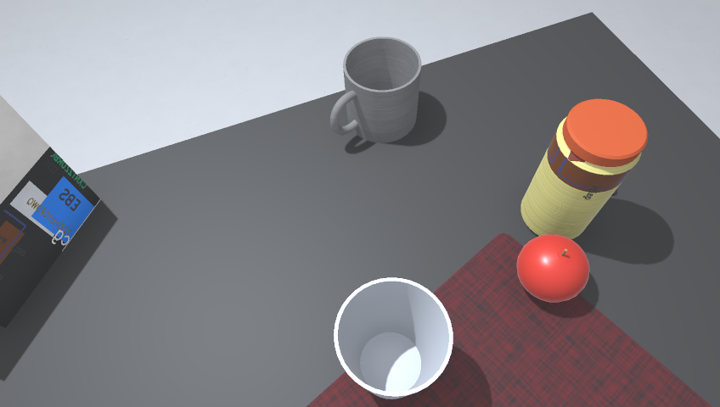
the surface at (14, 214) depth (from camera): 18.2 inches.
distant one of the cup seen at (393, 337), the jar seen at (583, 167): The cup.
range to the surface at (116, 170): 23.2 inches.
estimated depth of the mug seen at (379, 106): 21.2 inches.
